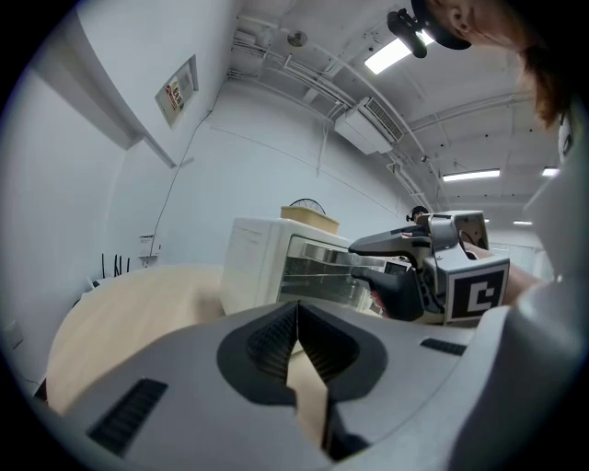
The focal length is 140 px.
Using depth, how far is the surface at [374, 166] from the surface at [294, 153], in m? Approximately 1.82 m.
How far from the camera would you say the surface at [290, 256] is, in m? Approximately 0.20 m.
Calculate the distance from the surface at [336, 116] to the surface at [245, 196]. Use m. Approximately 1.98 m.
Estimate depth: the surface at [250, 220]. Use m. Approximately 0.27 m.
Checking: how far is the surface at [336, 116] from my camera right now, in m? Approximately 1.81 m.
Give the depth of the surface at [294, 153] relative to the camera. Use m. Approximately 1.77 m.
